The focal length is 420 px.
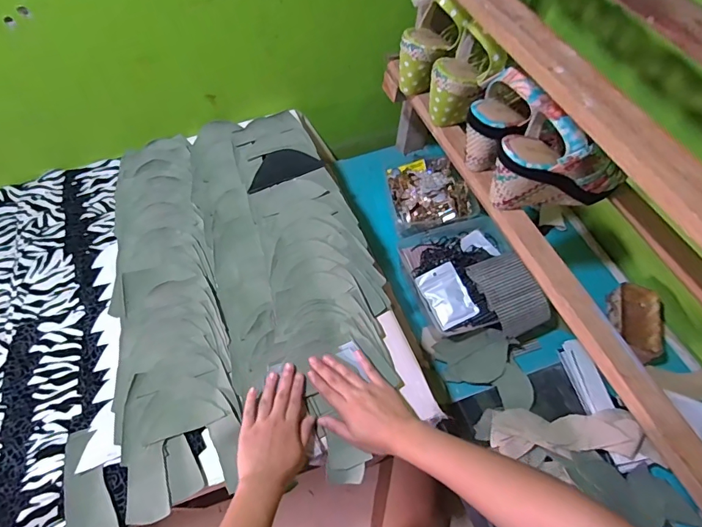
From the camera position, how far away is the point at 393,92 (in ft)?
2.55

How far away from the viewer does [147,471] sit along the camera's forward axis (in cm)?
49.8

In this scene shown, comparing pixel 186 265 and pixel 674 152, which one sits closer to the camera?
pixel 674 152

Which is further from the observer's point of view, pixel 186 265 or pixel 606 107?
pixel 186 265

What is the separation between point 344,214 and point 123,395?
16.66 inches

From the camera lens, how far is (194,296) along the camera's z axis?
0.62m

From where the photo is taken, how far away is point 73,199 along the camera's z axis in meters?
0.72

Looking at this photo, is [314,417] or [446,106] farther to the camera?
[446,106]

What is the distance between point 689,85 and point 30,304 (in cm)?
102.5

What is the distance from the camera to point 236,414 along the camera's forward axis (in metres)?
0.54

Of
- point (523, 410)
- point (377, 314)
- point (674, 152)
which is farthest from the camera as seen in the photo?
point (523, 410)

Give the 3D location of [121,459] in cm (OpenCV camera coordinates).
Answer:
(-28.9, 24.6, 49.8)

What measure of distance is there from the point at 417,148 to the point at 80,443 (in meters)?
0.85

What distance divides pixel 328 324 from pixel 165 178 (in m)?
0.41

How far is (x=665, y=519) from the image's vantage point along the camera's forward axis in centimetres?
63.1

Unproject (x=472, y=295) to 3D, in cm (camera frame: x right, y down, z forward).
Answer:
(19.7, 5.4, 71.9)

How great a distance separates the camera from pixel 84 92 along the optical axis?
670mm

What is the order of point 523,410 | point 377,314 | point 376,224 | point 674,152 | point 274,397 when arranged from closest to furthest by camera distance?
point 674,152 < point 274,397 < point 377,314 < point 523,410 < point 376,224

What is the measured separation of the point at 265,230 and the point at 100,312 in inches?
11.12

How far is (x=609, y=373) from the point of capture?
0.49 meters

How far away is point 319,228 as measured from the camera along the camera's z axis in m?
0.68

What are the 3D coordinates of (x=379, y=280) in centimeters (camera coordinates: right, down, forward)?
(3.9, 2.7, 63.8)

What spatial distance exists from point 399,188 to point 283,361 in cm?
43.2
